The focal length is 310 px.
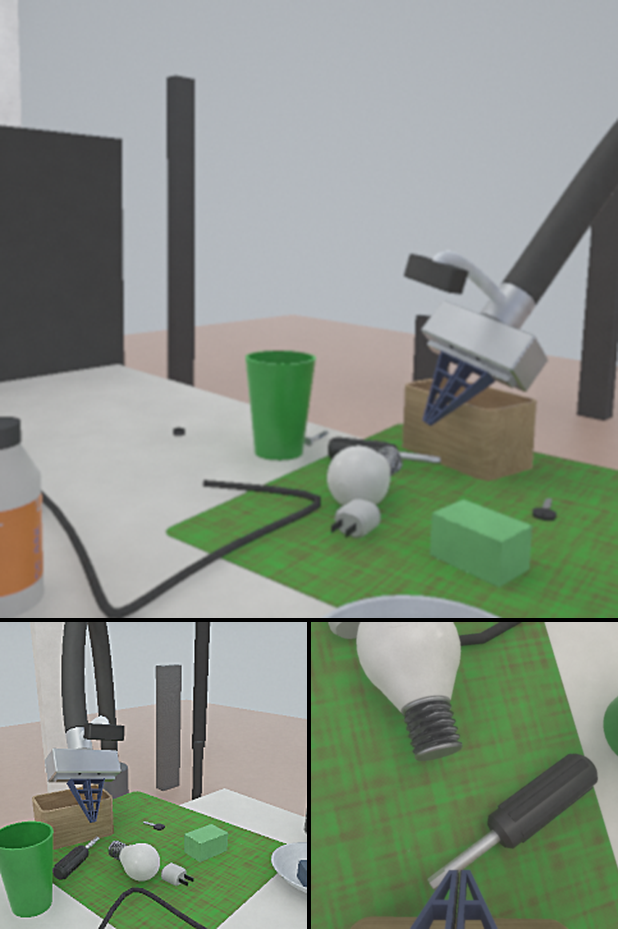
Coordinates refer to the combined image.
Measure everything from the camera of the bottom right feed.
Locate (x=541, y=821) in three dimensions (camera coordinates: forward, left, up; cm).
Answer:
(16.6, -4.1, -2.5)

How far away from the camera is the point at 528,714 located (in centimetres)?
19.9

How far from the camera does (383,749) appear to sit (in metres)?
0.183

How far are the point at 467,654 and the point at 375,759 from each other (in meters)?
0.087

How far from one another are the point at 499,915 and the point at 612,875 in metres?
0.075

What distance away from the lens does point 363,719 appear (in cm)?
18.4

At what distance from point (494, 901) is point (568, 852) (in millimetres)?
54

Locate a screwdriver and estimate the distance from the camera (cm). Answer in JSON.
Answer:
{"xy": [529, 809], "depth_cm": 16.5}

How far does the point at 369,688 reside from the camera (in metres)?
0.188

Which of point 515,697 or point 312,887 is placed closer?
point 312,887

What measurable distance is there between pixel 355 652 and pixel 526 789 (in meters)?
0.129

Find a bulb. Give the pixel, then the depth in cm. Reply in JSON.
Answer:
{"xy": [416, 678], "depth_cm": 14.7}

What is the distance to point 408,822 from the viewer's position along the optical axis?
17.9 cm

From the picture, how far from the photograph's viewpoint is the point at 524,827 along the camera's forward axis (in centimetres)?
16.4

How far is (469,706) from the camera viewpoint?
19.4cm

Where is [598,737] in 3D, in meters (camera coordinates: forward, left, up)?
(0.204, -0.089, 0.025)

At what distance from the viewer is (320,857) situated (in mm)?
171
